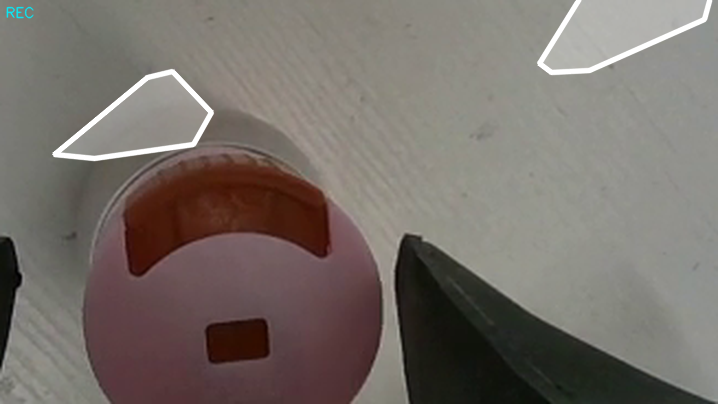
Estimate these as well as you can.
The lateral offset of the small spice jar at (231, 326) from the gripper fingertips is 0.5 cm to the right.
